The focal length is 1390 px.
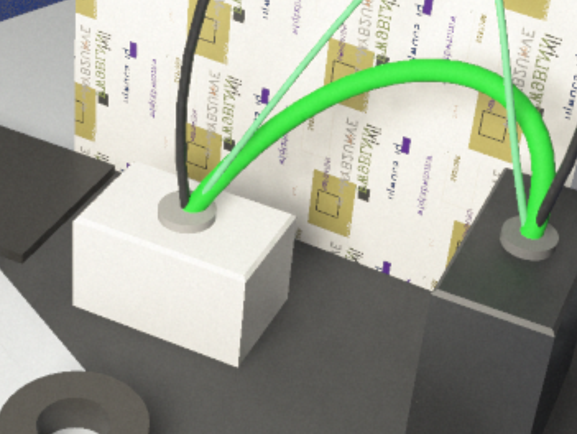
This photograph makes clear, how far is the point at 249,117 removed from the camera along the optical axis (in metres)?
0.74

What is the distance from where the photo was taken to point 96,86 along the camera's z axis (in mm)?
776

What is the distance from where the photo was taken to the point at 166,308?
0.68 metres

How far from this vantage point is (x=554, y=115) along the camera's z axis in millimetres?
649

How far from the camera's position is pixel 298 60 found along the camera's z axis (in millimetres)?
702

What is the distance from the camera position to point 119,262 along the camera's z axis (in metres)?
0.68

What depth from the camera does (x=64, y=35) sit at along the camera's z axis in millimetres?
922

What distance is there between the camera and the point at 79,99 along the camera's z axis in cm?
78.7
